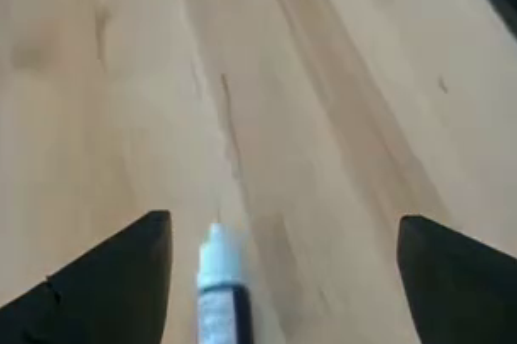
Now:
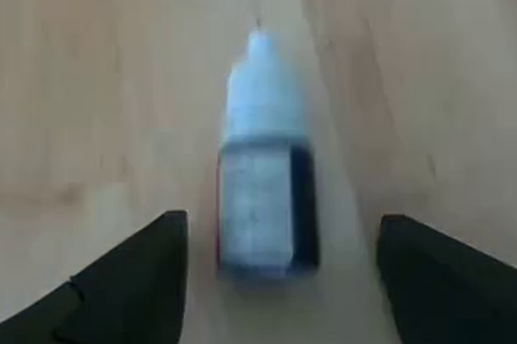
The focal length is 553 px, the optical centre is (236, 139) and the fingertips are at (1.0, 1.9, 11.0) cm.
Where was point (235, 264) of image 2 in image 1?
out of view
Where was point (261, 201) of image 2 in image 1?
[218, 320]
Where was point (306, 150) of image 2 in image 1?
[245, 289]
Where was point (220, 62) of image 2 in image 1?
[195, 242]
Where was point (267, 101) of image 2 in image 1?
[220, 264]
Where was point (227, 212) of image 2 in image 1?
[200, 326]
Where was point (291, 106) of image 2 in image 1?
[234, 266]
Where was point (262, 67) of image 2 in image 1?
[218, 244]
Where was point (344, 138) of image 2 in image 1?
[269, 282]
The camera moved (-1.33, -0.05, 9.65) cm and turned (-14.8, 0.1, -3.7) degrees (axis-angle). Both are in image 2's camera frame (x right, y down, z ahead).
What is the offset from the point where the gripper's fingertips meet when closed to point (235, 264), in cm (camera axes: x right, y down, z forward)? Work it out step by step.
Match in image 1: out of view, so can't triangulate
Depth: about 9.9 cm
Right of the camera = (x - centre x) * depth / focal length = (235 - 236) * 9.9 / 553 = 0.0 cm
Down from the camera = (y - centre y) * depth / focal length = (264 - 139) * 9.9 / 553 = 2.2 cm
From the fingertips = (right, down, depth) - fingertips = (0.0, 2.2, 9.9) - (1.0, 1.9, 11.0) = (-1.0, 0.3, -1.1) cm
Between the fingers? yes
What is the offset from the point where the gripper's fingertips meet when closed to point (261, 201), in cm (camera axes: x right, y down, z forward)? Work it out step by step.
Match in image 1: (218, 320)
Lens distortion: small
With the camera's turn undone = (218, 320) rotated by (14.8, -0.1, 3.7) degrees = (211, 170)
Shift in x = 211 - 261 = -50 px
Pixels from centre = 211 - 236 = -25 px
Depth = (focal length * move right - pixels from centre * move ahead) / shift = (553 * (-1.33) - (-25) * 9.65) / (-50) = (-735.49 - (-241.25)) / (-50) = -494.24 / (-50) = 9.9 cm
Right of the camera = (x - centre x) * depth / focal length = (261 - 236) * 9.9 / 553 = 0.4 cm
Down from the camera = (y - centre y) * depth / focal length = (201 - 139) * 9.9 / 553 = 1.1 cm
From the fingertips = (right, down, depth) - fingertips = (0.4, 1.1, 9.9) - (1.0, 1.9, 11.0) = (-0.6, -0.8, -1.1) cm
Between the fingers? maybe
